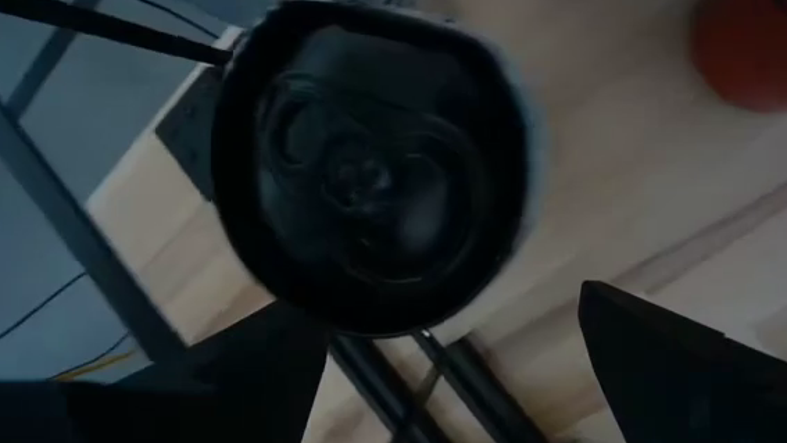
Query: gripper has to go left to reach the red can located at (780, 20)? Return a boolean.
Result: false
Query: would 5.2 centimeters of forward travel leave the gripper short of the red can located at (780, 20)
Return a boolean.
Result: false
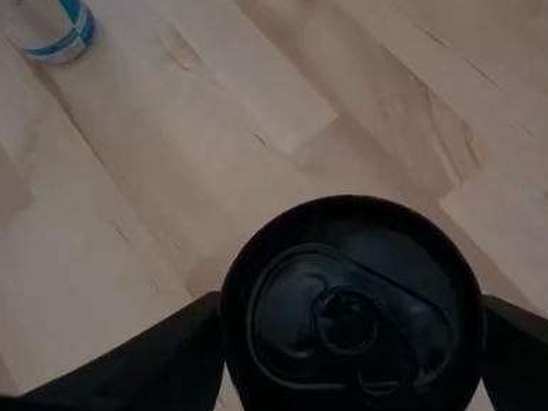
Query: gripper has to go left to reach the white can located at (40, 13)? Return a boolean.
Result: true
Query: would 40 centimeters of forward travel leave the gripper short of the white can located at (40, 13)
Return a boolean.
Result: false
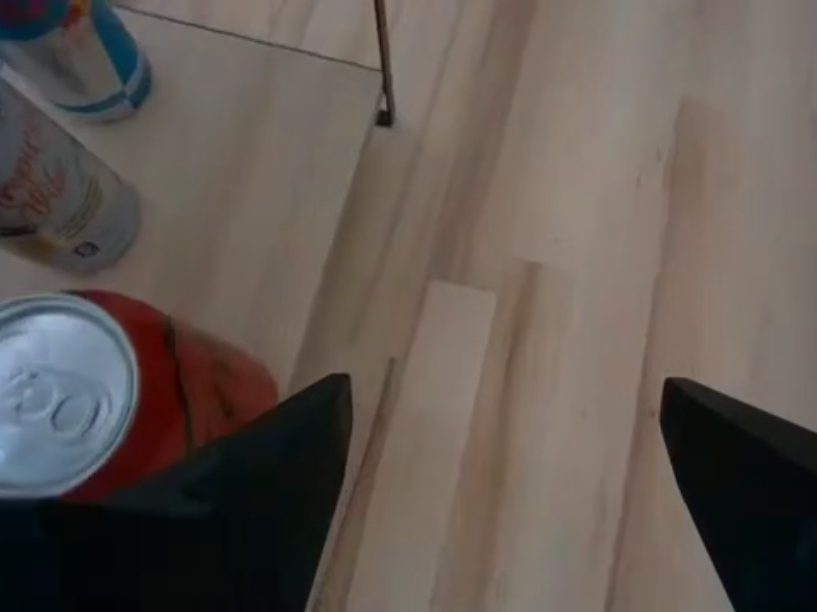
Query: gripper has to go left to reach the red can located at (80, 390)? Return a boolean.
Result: true
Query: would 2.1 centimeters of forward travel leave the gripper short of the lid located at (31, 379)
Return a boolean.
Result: true
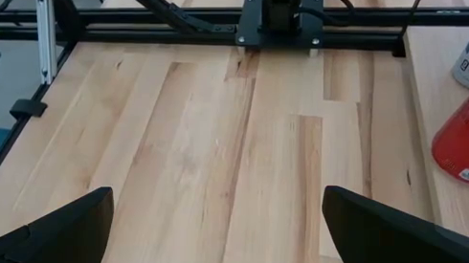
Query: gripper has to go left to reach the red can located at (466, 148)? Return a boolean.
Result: false
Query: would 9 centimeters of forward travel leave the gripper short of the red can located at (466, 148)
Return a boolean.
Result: true
